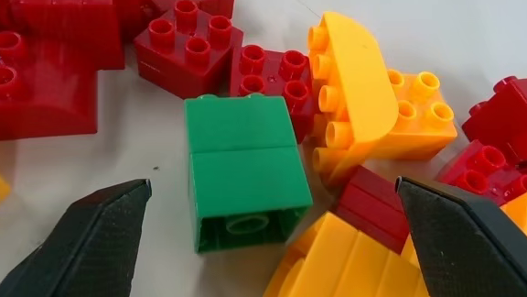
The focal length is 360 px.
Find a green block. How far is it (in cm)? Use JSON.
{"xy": [249, 188], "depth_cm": 9.6}
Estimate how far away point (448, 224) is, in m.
0.076
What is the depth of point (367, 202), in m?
0.118
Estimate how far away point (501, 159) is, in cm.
12.5
